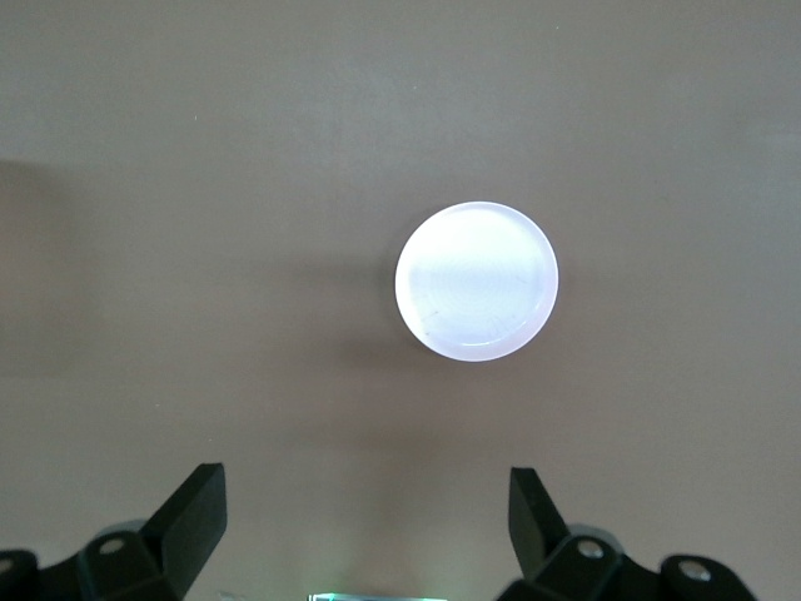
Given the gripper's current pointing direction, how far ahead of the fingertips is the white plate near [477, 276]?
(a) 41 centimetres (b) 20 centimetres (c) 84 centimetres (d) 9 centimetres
(a) 41 centimetres
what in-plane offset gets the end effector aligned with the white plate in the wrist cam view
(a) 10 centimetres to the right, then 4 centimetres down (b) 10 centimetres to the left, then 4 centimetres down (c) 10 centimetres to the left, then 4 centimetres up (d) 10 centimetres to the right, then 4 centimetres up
(d) 10 centimetres to the right, then 4 centimetres up
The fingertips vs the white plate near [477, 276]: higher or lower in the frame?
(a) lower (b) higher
(a) lower
